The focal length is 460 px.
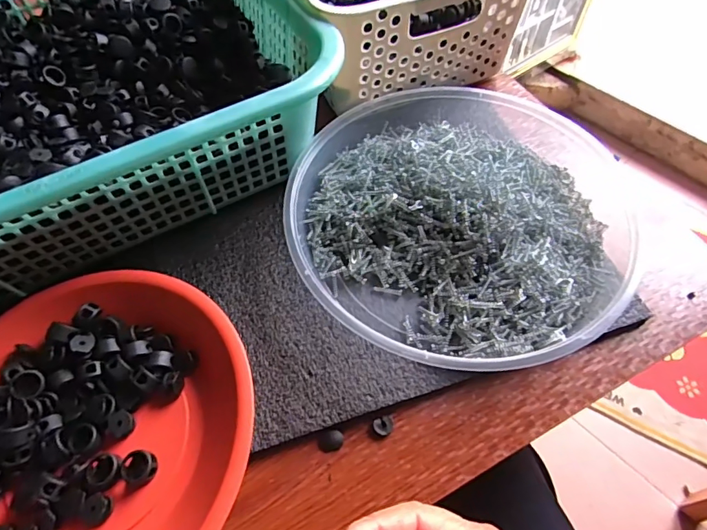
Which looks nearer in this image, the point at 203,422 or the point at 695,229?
the point at 203,422

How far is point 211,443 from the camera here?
26.0cm

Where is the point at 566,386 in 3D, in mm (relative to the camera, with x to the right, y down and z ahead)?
(135, 77, 290)

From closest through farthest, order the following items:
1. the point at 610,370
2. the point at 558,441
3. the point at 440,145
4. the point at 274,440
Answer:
1. the point at 274,440
2. the point at 610,370
3. the point at 440,145
4. the point at 558,441

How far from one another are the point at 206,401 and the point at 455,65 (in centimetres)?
33.7

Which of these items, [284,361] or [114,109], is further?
[114,109]

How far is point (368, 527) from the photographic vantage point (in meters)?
0.195

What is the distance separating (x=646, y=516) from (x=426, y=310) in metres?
0.662

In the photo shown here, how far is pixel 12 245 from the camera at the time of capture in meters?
0.275

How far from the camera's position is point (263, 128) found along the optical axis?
300 millimetres

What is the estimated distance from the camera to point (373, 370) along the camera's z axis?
28.8cm

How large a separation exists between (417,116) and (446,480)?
310 millimetres

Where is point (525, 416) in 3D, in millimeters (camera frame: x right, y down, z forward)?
(105, 92, 279)

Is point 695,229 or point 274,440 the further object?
point 695,229

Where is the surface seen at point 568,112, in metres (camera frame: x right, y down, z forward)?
(0.531, -0.376, 1.135)

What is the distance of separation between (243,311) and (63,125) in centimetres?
20.5

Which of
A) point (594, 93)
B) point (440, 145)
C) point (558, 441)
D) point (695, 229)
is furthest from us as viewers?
point (594, 93)

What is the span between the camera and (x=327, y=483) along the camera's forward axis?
0.262 metres

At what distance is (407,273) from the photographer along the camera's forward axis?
0.316 metres

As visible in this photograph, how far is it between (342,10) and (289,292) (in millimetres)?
203

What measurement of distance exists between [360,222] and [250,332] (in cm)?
10.7

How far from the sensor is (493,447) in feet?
0.891

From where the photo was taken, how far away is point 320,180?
1.147 feet
